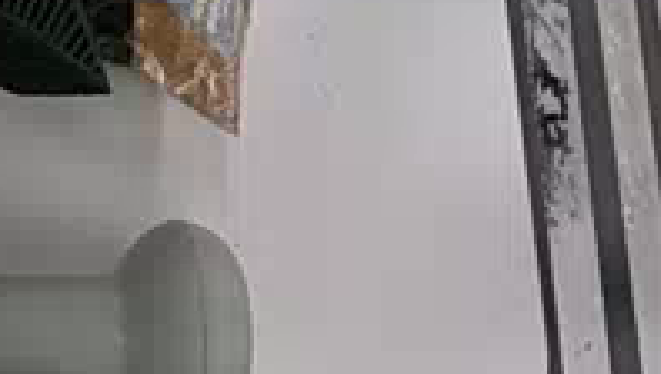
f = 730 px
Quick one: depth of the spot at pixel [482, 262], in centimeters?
45.6 centimeters
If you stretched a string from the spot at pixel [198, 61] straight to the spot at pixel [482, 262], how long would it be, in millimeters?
263 millimeters
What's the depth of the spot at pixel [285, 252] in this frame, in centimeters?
32.7 centimeters
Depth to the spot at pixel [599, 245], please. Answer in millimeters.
2634 millimeters
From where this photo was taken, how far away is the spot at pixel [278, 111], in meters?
0.341 meters
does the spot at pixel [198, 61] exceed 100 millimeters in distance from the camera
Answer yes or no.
yes
